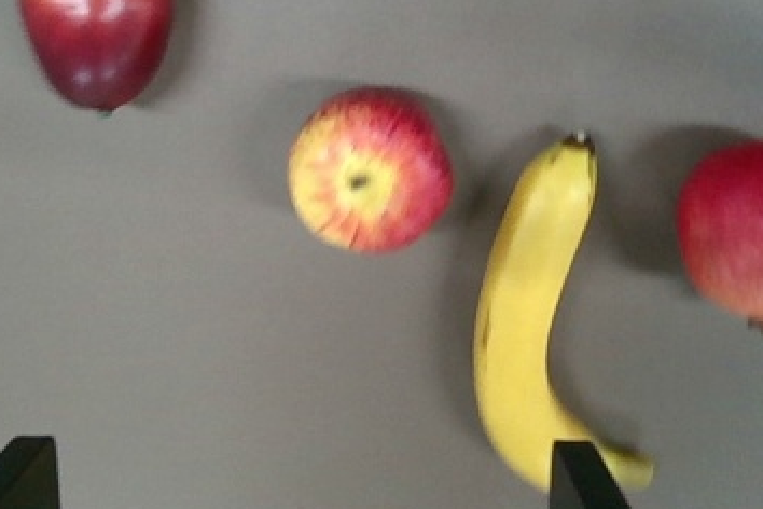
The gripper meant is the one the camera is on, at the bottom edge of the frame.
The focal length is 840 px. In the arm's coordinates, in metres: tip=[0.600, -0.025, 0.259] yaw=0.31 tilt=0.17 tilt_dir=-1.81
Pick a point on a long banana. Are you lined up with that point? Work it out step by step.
Long banana: pixel (548, 212)
Where the gripper would land: (372, 208)
Gap right in the image ≈ 0.079 m
Gap up in the image ≈ -0.010 m
Image right, in the arm's axes = (cos(yaw), sin(yaw)) = (cos(0.31), sin(0.31)) = (0.952, 0.305)
Image up, in the arm's axes = (-sin(yaw), cos(yaw)) = (-0.305, 0.952)
Move = gap right × image right + gap up × image up = 0.079 × (0.952, 0.305) + (-0.010) × (-0.305, 0.952) = (0.078, 0.015) m
New position = tip + move = (0.600, -0.025) + (0.078, 0.015) = (0.678, -0.010) m
Length of the move = √(0.078² + 0.015²) = 0.079 m
Lined up (within 0.02 m)? 0.079 ≥ 0.02, so no
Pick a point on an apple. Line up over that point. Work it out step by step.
Apple: pixel (371, 175)
Where the gripper would land: (372, 208)
Gap right in the image ≈ 0.000 m
Gap up in the image ≈ 0.015 m
Image right, in the arm's axes = (cos(yaw), sin(yaw)) = (cos(0.31), sin(0.31)) = (0.952, 0.305)
Image up, in the arm's axes = (-sin(yaw), cos(yaw)) = (-0.305, 0.952)
Move = gap right × image right + gap up × image up = 0.000 × (0.952, 0.305) + 0.015 × (-0.305, 0.952) = (-0.005, 0.014) m
New position = tip + move = (0.600, -0.025) + (-0.005, 0.014) = (0.595, -0.011) m
Length of the move = √((-0.005)² + 0.014²) = 0.015 m
Lined up already (within 0.02 m)? 0.015 < 0.02, so yes
